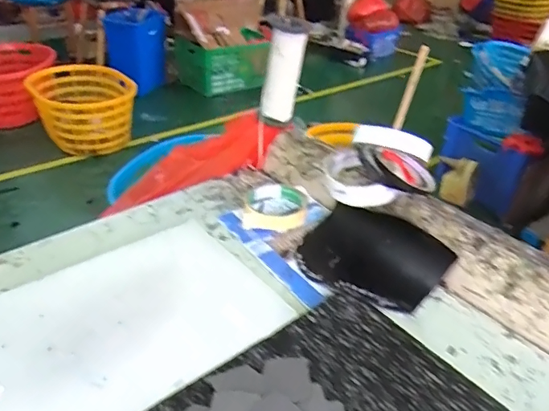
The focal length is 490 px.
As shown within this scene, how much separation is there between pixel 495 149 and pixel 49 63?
6.908ft

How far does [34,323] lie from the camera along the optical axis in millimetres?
461

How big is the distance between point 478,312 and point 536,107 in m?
1.890

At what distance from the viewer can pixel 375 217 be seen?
627mm

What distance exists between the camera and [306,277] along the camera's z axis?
0.565m

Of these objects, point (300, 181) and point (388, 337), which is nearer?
point (388, 337)

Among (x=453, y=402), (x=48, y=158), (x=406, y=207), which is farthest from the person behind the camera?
(x=48, y=158)

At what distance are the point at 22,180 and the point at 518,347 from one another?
2241 millimetres

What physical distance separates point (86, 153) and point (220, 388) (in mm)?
2076

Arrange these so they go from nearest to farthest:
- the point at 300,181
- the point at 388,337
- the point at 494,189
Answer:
the point at 388,337, the point at 300,181, the point at 494,189

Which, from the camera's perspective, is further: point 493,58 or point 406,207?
point 493,58

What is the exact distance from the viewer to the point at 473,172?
2126mm

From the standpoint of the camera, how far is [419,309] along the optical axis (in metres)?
0.538

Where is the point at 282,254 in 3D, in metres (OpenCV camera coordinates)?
(0.010, 0.061, 0.599)

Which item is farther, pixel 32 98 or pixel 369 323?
pixel 32 98

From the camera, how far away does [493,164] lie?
6.711ft

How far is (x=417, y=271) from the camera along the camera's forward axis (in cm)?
57.4

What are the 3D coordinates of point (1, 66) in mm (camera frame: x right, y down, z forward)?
(-1315, -671, 2352)

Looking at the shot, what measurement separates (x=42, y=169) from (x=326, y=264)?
2.117 meters

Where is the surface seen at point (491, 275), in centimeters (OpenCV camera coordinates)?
(23.5, 7.6, 52.9)

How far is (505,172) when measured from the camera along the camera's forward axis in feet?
6.626

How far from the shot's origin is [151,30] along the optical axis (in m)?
2.703

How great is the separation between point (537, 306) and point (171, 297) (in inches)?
14.81
